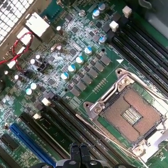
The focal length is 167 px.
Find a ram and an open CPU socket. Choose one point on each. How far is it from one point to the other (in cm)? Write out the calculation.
Ram: pixel (52, 128), depth ≈ 21.0 cm
Open CPU socket: pixel (132, 111), depth ≈ 20.0 cm
Difference in the image plane ≈ 10.0 cm
Depth difference = 21.0 - 20.0 = 1.0 cm
Distance = √(difference in the image plane² + depth difference²) = √(10.0² + 1.0²) = 10.0 cm
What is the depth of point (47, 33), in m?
0.194
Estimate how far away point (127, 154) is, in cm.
20.4
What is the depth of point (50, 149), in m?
0.220
